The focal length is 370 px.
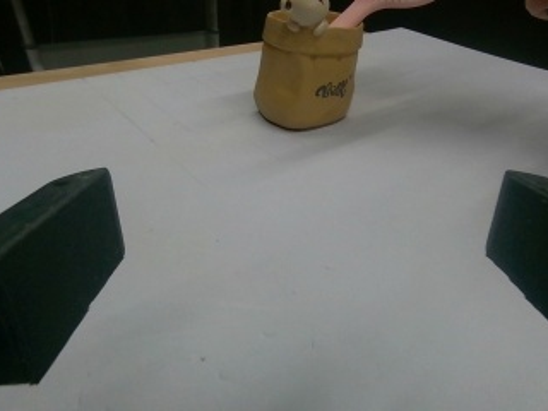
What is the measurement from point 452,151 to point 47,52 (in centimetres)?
163.4

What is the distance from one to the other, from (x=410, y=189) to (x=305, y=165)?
72 millimetres

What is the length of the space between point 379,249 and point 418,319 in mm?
45

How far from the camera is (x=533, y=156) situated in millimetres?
295

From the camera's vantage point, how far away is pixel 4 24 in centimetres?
131.8

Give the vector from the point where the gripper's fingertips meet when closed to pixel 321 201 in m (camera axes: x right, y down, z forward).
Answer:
(0.021, 0.002, 0.121)

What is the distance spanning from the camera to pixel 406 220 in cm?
21.8

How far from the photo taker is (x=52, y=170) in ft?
0.780

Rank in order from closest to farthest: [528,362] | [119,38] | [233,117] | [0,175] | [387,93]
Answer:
[528,362] < [0,175] < [233,117] < [387,93] < [119,38]

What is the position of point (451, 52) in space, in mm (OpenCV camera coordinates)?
(264, -228, 542)

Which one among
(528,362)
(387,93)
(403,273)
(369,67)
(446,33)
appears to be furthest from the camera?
(446,33)

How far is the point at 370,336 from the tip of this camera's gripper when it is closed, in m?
0.082

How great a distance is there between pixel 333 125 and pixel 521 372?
0.223 m

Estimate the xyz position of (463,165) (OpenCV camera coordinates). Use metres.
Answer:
(0.143, -0.030, 0.275)

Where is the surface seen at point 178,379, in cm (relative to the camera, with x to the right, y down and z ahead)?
(-3.4, 6.3, 13.5)

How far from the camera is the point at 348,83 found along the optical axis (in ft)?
0.979

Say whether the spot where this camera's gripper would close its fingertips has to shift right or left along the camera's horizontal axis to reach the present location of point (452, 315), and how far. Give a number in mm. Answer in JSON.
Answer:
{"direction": "right", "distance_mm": 72}

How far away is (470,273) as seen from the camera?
18.6cm

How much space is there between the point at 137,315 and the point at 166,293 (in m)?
0.015

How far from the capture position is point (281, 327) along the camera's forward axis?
0.508 feet

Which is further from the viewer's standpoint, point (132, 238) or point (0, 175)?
point (0, 175)

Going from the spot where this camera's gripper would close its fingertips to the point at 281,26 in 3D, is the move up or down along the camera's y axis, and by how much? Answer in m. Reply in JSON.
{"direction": "up", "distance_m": 0.123}

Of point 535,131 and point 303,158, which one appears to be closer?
point 303,158

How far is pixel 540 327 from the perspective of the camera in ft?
0.531

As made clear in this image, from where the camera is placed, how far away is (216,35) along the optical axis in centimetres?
173.5

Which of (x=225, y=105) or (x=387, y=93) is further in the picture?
(x=387, y=93)

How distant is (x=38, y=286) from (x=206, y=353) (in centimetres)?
9.3
